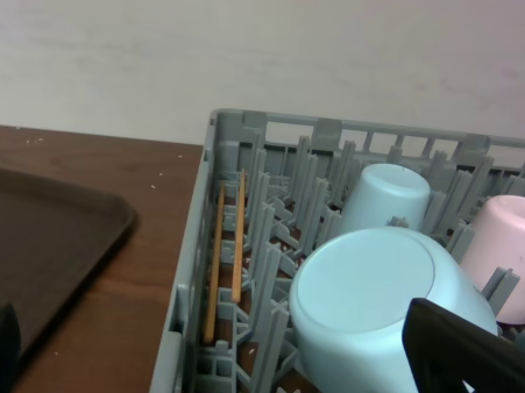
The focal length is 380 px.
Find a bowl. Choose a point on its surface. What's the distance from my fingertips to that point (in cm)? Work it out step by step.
Where the fingertips would meet: at (211, 333), depth ~ 9.5 cm
Bowl: at (378, 307), depth ~ 20.6 cm
Forward = object depth - fingertip depth = 20.6 - 9.5 = 11.1 cm
Right of the fingertips ~ 9.2 cm
Down from the fingertips ~ 2.7 cm
Straight-line distance = sqrt(forward**2 + right**2 + down**2) = sqrt(11.1**2 + 9.2**2 + 2.7**2) = 14.7 cm
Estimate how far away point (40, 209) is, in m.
0.43
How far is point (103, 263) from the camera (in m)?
0.36
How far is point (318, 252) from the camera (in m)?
0.26
